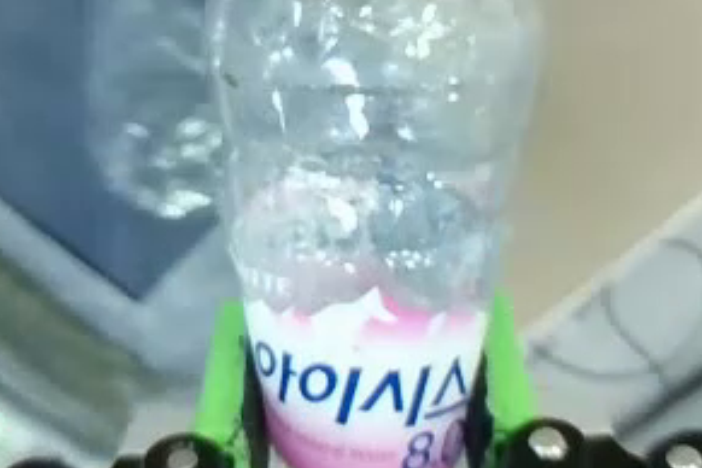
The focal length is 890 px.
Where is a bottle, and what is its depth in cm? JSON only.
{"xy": [372, 6], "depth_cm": 10.2}
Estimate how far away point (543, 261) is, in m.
0.37
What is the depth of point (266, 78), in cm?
10.8
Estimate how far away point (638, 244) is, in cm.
36.1
